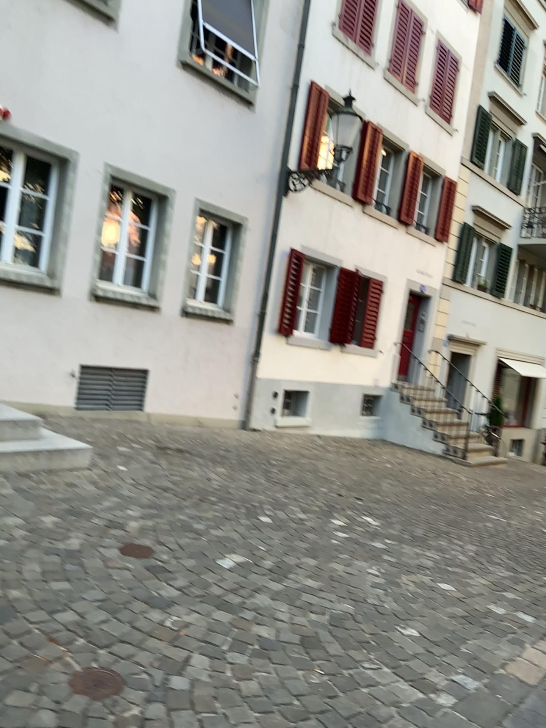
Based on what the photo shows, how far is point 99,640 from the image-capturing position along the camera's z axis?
2.34m

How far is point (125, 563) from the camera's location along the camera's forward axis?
3.09 m

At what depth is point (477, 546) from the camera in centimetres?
486

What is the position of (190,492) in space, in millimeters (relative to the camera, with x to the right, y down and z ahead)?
(-632, 1055, 4727)

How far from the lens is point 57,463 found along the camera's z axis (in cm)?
456

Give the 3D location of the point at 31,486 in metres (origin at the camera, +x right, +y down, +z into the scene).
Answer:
(-1.55, 0.84, 3.93)

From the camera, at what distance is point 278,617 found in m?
2.84

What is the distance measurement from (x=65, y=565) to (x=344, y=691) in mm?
1410

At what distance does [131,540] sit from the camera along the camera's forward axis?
342 centimetres

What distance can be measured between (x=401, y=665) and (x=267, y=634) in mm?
592

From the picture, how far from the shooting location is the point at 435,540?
4.78 metres

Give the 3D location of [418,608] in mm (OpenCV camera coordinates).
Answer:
(792, 1370, 3303)

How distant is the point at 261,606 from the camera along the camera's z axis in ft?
9.60

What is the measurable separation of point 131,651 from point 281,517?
2.34 meters

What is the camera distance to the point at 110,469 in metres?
4.83
